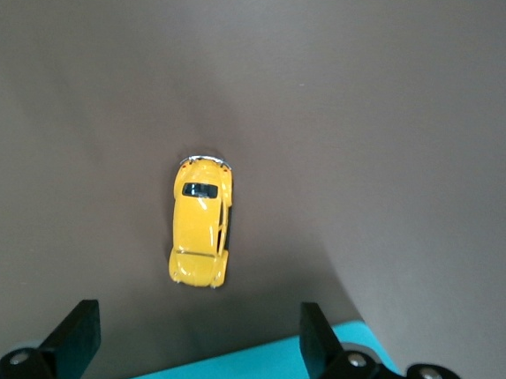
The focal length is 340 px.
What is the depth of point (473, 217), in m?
0.262
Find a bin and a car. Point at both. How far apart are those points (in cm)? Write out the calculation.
Bin: pixel (242, 370), depth: about 28.7 cm
Car: pixel (199, 223), depth: about 25.5 cm
Difference across the image: about 13.3 cm
Depth difference = 28.7 - 25.5 = 3.2 cm
Straight-line distance = sqrt(difference across the image^2 + depth difference^2) = sqrt(13.3^2 + 3.2^2) = 13.7 cm
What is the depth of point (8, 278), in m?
0.311
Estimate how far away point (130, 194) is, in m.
0.285
